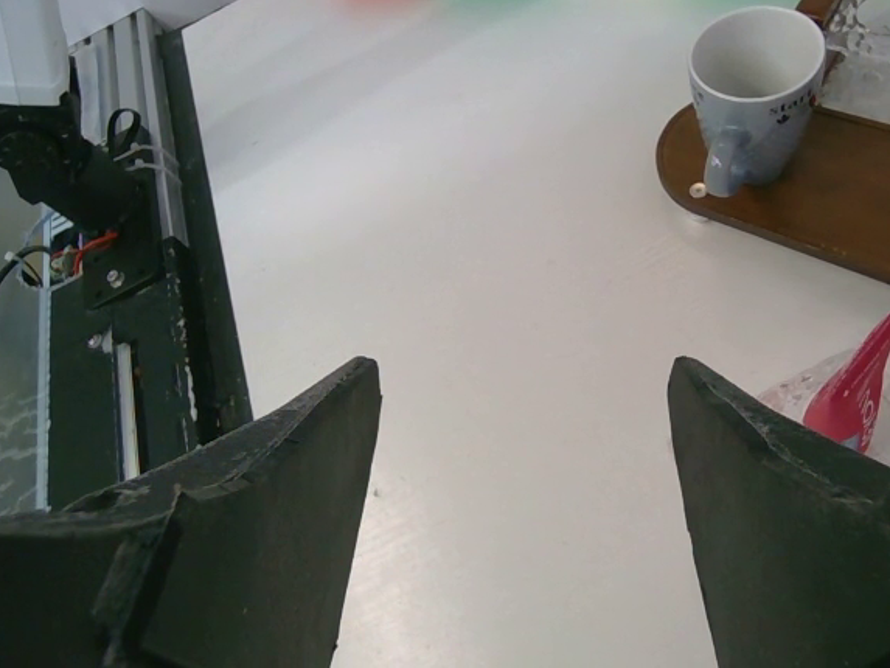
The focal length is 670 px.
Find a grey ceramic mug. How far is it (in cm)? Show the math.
Pixel: (757, 53)
Edges: (751, 8), (772, 181)
Apparent span = √((772 − 751)² + (181 − 8)²) = 174 px
Actual span ≈ 9.8 cm
Depth = focal length × actual span ÷ apparent span = 670 × 9.8 ÷ 174 = 37.7 cm
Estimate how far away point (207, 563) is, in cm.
6.8
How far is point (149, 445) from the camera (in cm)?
46.7
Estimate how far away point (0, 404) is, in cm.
51.9
